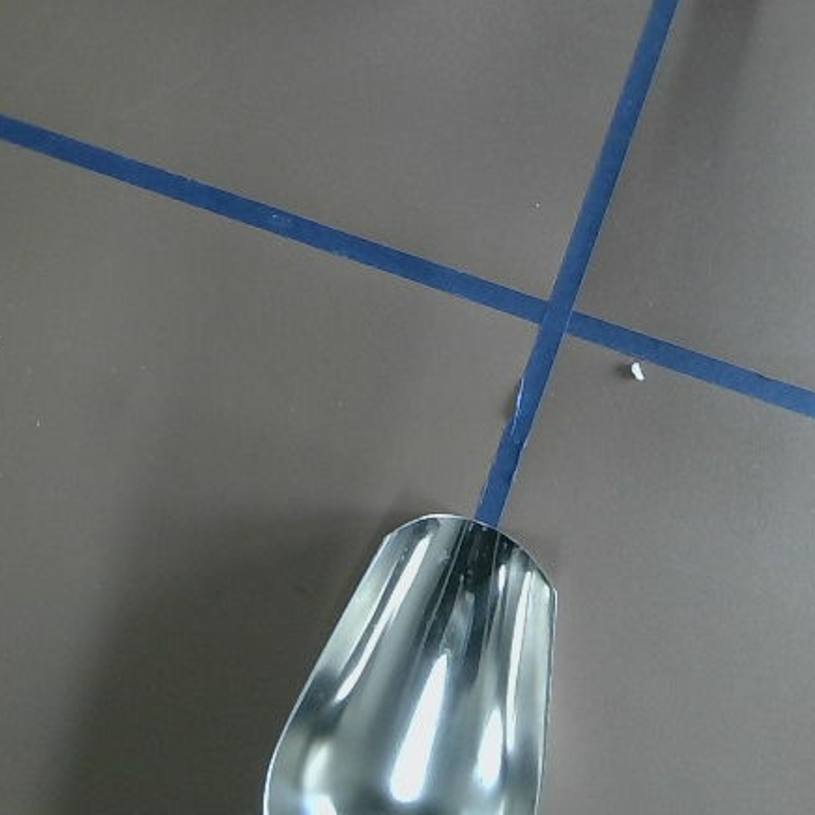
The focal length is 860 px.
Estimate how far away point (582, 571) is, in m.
0.349
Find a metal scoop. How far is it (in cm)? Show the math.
Location: (419, 716)
Opposite edges: (318, 662), (548, 678)
Span in pixels = sqrt((548 - 318)^2 + (678 - 662)^2) = 231 px
Real span ≈ 8.9 cm
Distance = focal length * real span / span in pixels = 860 * 8.9 / 231 = 33.1 cm
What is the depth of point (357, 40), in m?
0.359
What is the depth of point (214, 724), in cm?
34.5
